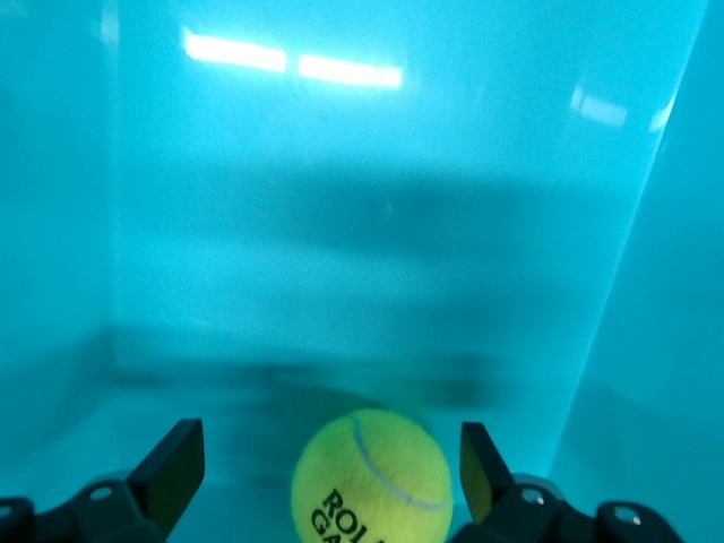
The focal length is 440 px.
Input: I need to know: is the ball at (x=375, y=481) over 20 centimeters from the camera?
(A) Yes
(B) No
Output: B
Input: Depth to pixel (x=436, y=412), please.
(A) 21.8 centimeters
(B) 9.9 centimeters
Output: A
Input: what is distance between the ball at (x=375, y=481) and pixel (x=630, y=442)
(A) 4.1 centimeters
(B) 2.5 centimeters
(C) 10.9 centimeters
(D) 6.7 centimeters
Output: C
